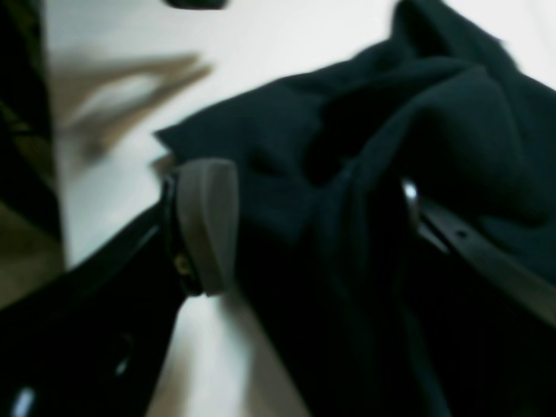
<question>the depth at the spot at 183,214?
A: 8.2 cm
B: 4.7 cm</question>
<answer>A: 8.2 cm</answer>
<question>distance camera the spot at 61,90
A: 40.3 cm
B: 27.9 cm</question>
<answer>B: 27.9 cm</answer>
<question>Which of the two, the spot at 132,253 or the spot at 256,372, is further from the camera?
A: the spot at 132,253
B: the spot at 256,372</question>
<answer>B: the spot at 256,372</answer>
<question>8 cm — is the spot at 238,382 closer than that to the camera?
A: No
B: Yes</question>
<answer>A: No</answer>
